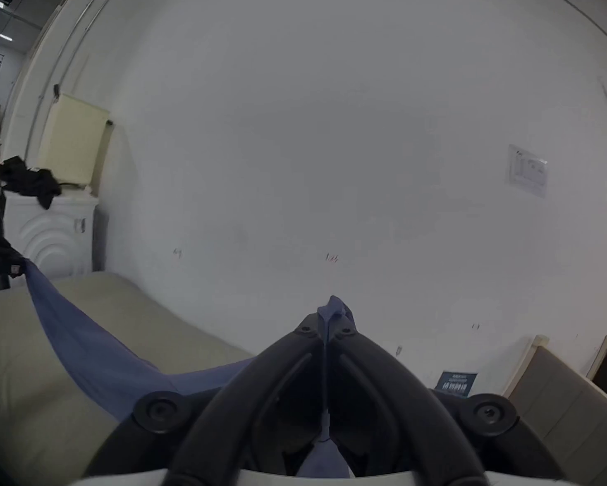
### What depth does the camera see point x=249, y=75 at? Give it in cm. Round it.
82cm

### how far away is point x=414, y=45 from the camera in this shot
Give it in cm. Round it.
63cm

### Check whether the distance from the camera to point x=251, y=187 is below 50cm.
no

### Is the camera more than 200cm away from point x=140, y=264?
no

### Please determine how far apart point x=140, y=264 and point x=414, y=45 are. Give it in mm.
1642mm

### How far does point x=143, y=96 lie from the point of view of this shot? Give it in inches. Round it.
41in

